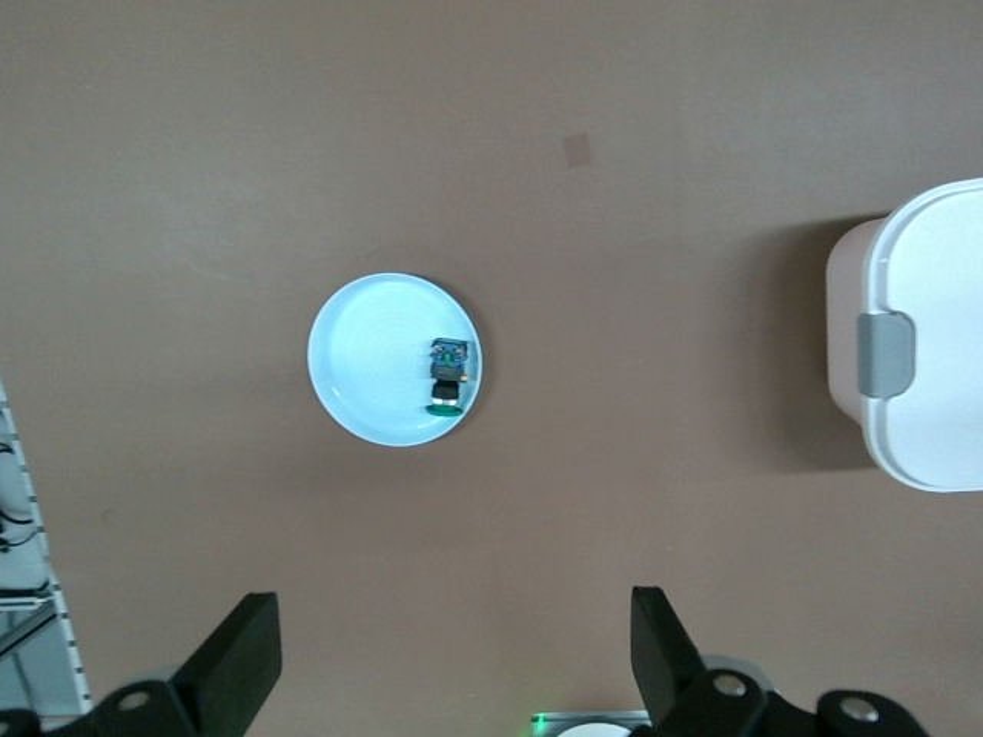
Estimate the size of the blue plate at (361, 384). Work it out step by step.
Real size ≈ 18.5 cm
Edge pixels: (307, 360), (483, 360)
Size in pixels = 483 − 307 = 176 px
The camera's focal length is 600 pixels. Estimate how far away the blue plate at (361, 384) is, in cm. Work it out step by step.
Distance from the camera = focal length × real size ÷ size in pixels = 600 × 18.5 ÷ 176 = 63.1 cm
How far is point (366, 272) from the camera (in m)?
0.617
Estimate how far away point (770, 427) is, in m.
0.610
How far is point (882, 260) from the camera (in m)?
0.429
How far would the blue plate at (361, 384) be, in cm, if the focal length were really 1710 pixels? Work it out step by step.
Distance from the camera = focal length × real size ÷ size in pixels = 1710 × 18.5 ÷ 176 = 179.7 cm
